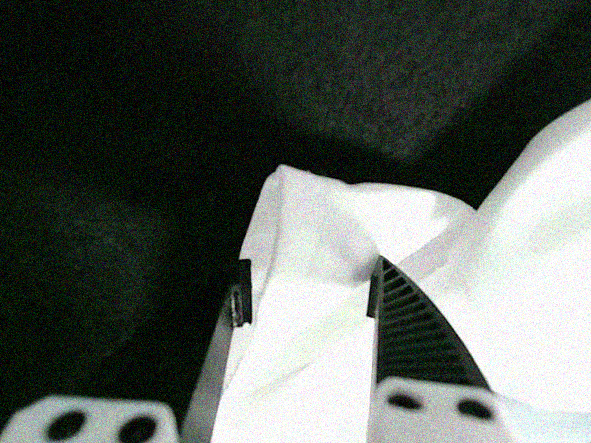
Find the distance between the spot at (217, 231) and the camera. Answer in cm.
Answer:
13.4 cm
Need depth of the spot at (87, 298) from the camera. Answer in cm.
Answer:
14.4 cm
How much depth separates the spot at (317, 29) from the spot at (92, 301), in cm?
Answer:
3.2 cm
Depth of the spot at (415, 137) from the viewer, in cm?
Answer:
12.7 cm
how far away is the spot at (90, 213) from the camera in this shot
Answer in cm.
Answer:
13.1 cm
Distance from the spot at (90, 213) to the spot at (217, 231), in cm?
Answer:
3.9 cm
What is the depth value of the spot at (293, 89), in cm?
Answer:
11.8 cm
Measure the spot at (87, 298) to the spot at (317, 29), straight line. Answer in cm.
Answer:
11.3 cm
